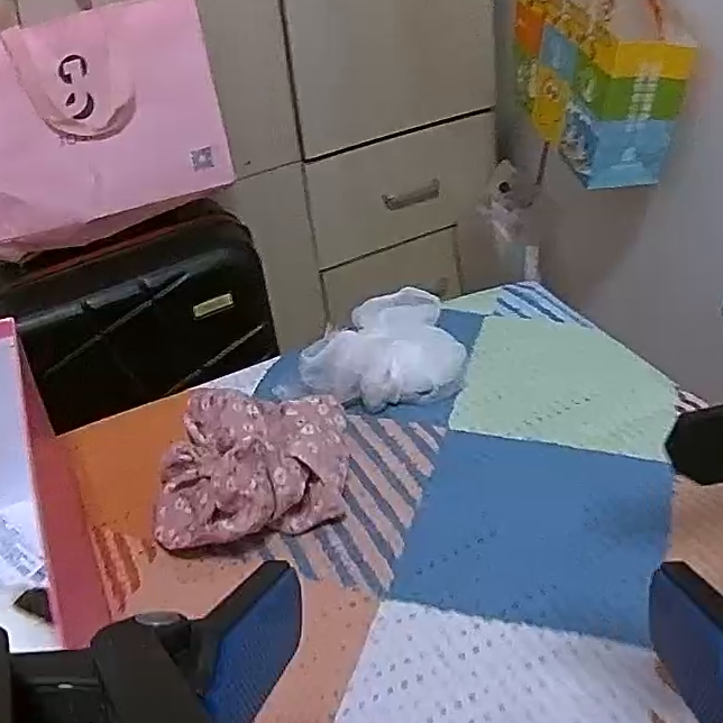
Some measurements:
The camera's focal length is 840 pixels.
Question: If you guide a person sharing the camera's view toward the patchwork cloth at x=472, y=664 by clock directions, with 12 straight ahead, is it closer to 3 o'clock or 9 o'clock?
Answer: 3 o'clock

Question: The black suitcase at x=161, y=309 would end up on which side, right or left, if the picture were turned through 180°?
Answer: right

